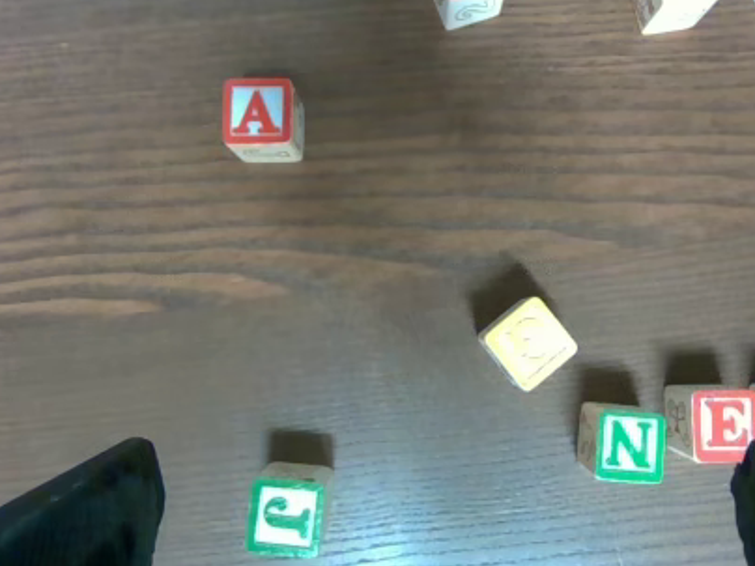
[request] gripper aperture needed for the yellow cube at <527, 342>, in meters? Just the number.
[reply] 0.031
